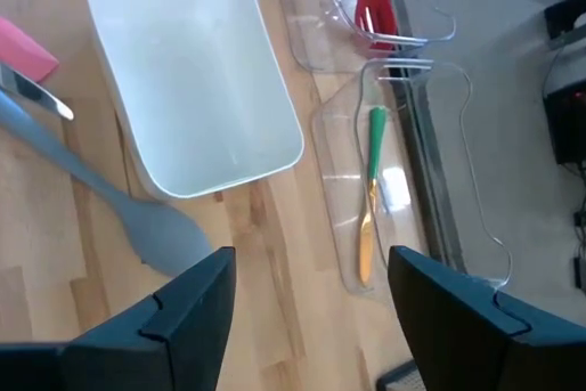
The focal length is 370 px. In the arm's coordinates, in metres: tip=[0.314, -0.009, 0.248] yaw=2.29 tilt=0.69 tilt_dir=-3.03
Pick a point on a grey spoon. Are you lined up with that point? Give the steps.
Grey spoon: pixel (169, 243)
Going straight down, the gripper lands at: (176, 271)
Error right in the picture ~ -0.008 m
Error up in the picture ~ 0.026 m
Picture right, in the arm's axes = (cos(yaw), sin(yaw)) = (cos(2.29), sin(2.29)) = (-0.659, 0.752)
Picture up, in the arm's axes = (-sin(yaw), cos(yaw)) = (-0.752, -0.659)
Move = error right * picture right + error up * picture up = -0.008 * (-0.659, 0.752) + 0.026 * (-0.752, -0.659) = (-0.014, -0.023) m
New position = tip + move = (0.314, -0.009) + (-0.014, -0.023) = (0.300, -0.032) m
Distance to move = sqrt((-0.014)**2 + (-0.023)**2) = 0.027 m
Lined up (within 0.02 m)? 0.027 >= 0.02, so no
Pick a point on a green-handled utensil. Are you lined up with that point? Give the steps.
Green-handled utensil: pixel (376, 117)
Going straight down, the gripper lands at: (176, 271)
Error right in the picture ~ 0.240 m
Error up in the picture ~ 0.197 m
Picture right, in the arm's axes = (cos(yaw), sin(yaw)) = (cos(2.29), sin(2.29)) = (-0.659, 0.752)
Picture up, in the arm's axes = (-sin(yaw), cos(yaw)) = (-0.752, -0.659)
Move = error right * picture right + error up * picture up = 0.240 * (-0.659, 0.752) + 0.197 * (-0.752, -0.659) = (-0.306, 0.051) m
New position = tip + move = (0.314, -0.009) + (-0.306, 0.051) = (0.008, 0.042) m
Distance to move = sqrt((-0.306)**2 + 0.051**2) = 0.310 m
Lined up (within 0.02 m)? 0.310 >= 0.02, so no
